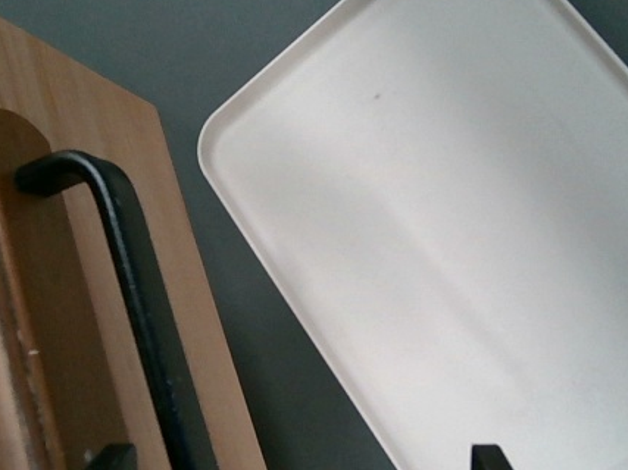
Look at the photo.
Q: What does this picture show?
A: A white tray with rounded corners lies on a dark grey surface beside a wooden object with a black handle.
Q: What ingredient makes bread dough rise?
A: Yeast
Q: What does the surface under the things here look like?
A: Plain and dark grey
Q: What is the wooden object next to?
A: A white tray
Q: If I'm looking through this camera, how far away is the handle at (137, 306), in centimeters? Leave out the unit.
A: 14.9
